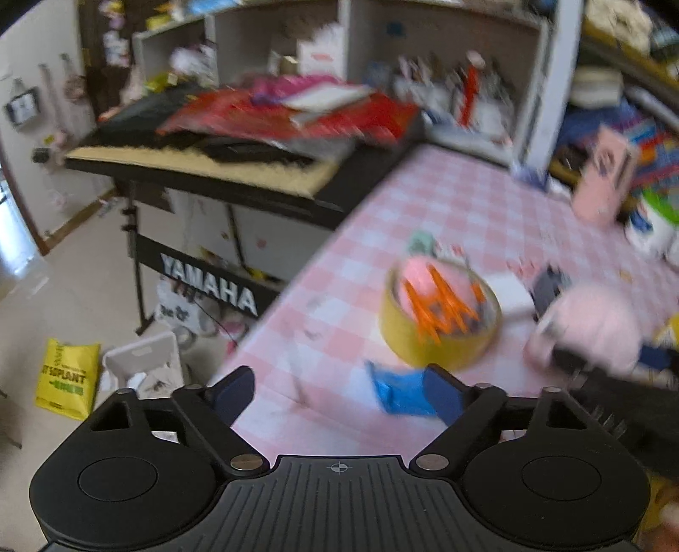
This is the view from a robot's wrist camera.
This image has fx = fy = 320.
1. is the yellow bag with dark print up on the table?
No, it's on the floor.
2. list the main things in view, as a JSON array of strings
["black gripper jaws", "checked tablecloth", "yellow tape roll", "crumpled blue wrapper", "pink round soft-looking item", "music keyboard on stand", "red plastic packaging", "shelves", "yellow bag on floor", "white bin"]
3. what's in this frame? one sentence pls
A gripper's black jaws reach over a cluttered table with a checked cloth, with a music keyboard on a stand and shelves of odds and ends behind it.
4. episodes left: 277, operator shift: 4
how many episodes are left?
277 episodes
5. depth of point [125, 98]
Answer in metres. Digits only.
1.103
